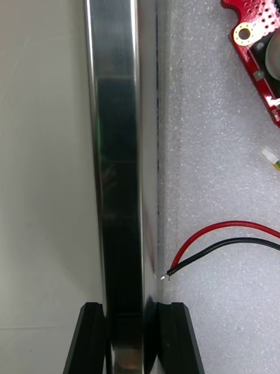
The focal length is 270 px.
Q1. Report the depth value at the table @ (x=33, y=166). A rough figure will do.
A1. about 4 inches

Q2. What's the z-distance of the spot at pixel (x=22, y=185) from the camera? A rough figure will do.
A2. about 4 inches

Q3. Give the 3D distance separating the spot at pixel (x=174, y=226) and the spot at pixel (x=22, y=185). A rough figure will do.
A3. about 2 inches

